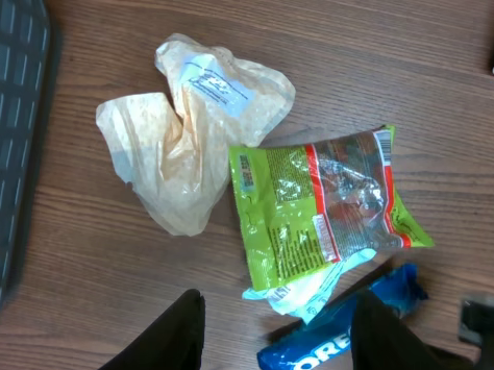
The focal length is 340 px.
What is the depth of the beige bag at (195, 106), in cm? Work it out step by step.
Real span ≈ 15.7 cm
Endpoints: (134, 190), (232, 56)
Span in the image = √((232 − 134)² + (190 − 56)²) = 166 px
Depth = focal length × real span ÷ span in the image = 340 × 15.7 ÷ 166 = 32.2 cm
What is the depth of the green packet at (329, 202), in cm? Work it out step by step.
Real span ≈ 15.8 cm
Endpoints: (240, 220), (394, 189)
Span in the image = √((394 − 240)² + (220 − 189)²) = 157 px
Depth = focal length × real span ÷ span in the image = 340 × 15.8 ÷ 157 = 34.2 cm
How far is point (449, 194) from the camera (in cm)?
37.5
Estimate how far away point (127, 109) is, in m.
0.290
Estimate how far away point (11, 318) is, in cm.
38.0
